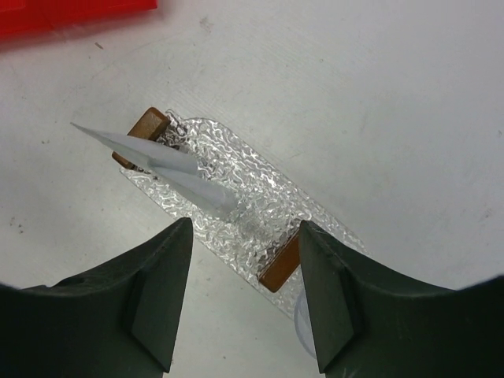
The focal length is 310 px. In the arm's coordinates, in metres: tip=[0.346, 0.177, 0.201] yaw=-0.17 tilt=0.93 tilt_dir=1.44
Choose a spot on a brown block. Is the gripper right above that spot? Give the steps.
Brown block: pixel (284, 264)
Where the gripper would land: (255, 215)
Error right in the image ≈ 0.027 m
Error up in the image ≈ -0.040 m
Image right, in the arm's axes = (cos(yaw), sin(yaw)) = (cos(-0.17), sin(-0.17)) = (0.986, -0.169)
Image up, in the arm's axes = (-sin(yaw), cos(yaw)) = (0.169, 0.986)
Move = error right × image right + error up × image up = 0.027 × (0.986, -0.169) + (-0.040) × (0.169, 0.986) = (0.020, -0.044) m
Target = tip + move = (0.346, 0.177) + (0.020, -0.044) = (0.366, 0.133) m
Length of the move = √(0.020² + (-0.044)²) = 0.048 m
Lined up (within 0.02 m)? 0.048 ≥ 0.02, so no
